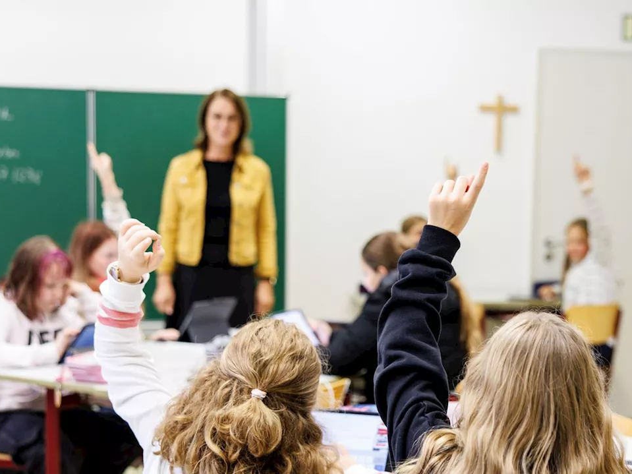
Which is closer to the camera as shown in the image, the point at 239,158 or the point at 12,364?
the point at 12,364

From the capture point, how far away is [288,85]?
4584 mm

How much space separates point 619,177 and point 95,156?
322cm

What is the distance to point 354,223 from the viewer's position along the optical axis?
15.4 feet

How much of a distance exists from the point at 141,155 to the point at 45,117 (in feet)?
1.75

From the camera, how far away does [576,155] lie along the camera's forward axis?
4.70 meters

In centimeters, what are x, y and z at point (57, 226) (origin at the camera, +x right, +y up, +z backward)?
(-139, 6, -404)

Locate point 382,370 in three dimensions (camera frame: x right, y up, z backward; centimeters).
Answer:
(11, -22, -124)

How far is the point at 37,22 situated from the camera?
14.3 feet

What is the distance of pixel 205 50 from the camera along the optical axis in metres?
4.48

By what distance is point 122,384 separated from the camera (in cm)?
153

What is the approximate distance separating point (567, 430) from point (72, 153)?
349 centimetres

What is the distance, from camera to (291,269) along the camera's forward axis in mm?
4701

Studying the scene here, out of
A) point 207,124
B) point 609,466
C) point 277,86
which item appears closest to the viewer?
point 609,466

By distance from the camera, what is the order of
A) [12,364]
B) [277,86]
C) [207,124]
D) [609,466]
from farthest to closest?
[277,86] > [207,124] > [12,364] > [609,466]

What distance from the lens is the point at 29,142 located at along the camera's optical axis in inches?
158

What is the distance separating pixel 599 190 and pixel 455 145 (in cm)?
98

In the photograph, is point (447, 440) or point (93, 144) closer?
point (447, 440)

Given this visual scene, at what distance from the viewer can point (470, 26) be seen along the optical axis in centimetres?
468

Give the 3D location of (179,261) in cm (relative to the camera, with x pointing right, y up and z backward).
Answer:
(-70, -12, -383)

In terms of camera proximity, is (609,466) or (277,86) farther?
(277,86)

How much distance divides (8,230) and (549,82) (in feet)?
11.0

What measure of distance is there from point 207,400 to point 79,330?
1.61m
